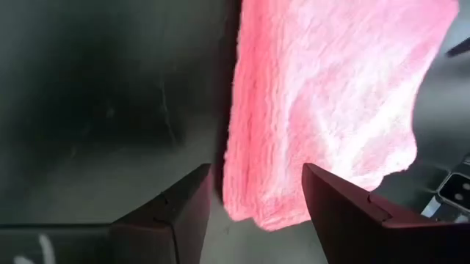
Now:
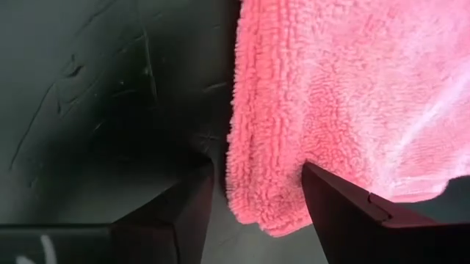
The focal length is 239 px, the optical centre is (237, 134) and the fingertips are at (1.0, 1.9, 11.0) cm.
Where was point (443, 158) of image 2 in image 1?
[381, 161]
